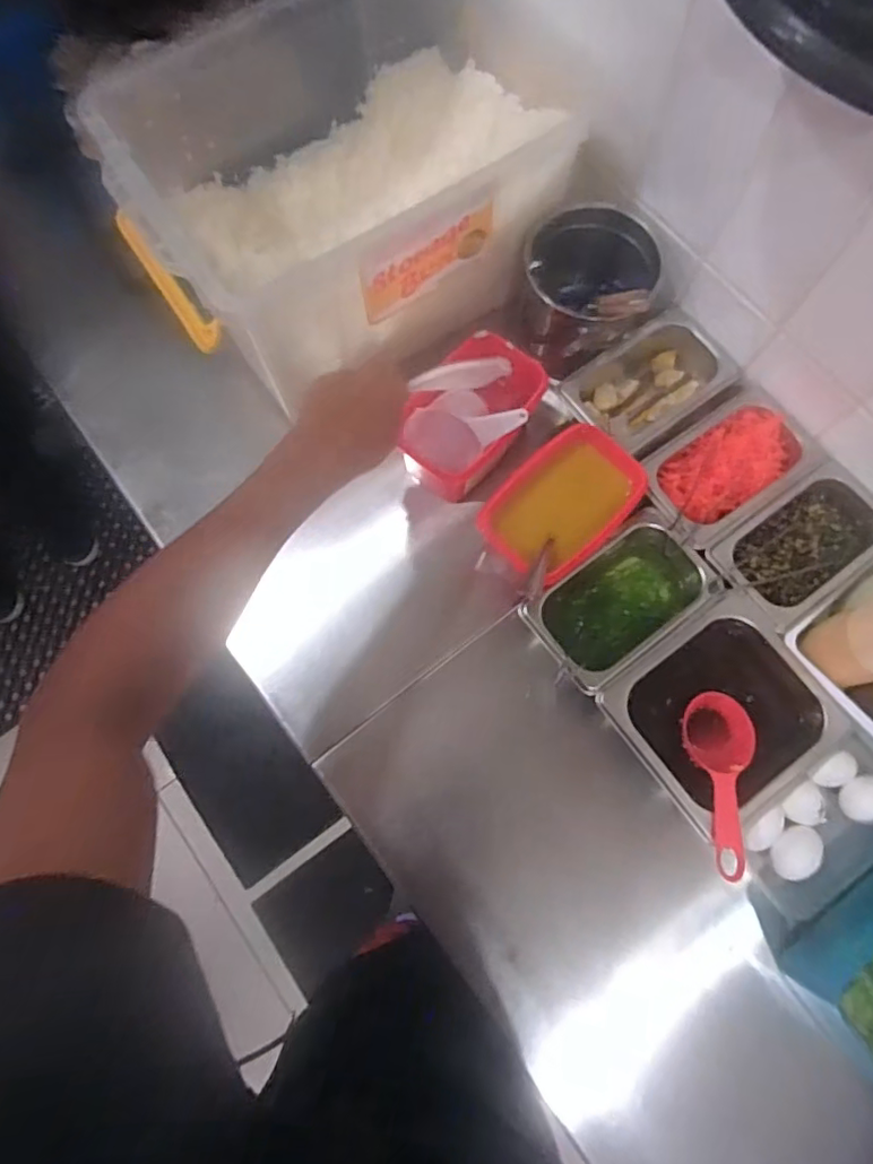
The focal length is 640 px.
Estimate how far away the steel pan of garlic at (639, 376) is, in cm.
69.8
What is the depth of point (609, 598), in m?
0.602
